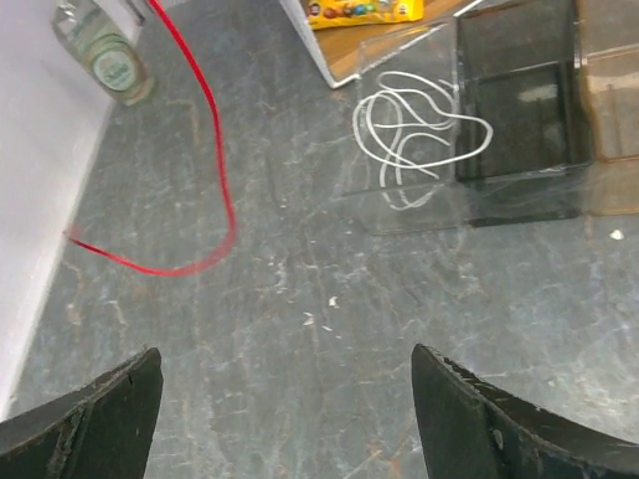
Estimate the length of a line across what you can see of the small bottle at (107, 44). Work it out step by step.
Real span ~ 6.1 cm
Edges: (84, 66), (121, 31)
Span in pixels = sqrt((121 - 84)**2 + (66 - 31)**2) = 51 px
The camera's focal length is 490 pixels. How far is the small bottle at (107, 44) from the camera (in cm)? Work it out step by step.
Depth = focal length * real span / span in pixels = 490 * 6.1 / 51 = 58.6 cm
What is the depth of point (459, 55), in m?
0.374
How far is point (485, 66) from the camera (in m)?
0.396
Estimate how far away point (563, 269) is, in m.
0.330
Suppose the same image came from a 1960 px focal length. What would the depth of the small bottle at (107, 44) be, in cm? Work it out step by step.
Depth = focal length * real span / span in pixels = 1960 * 6.1 / 51 = 234.4 cm
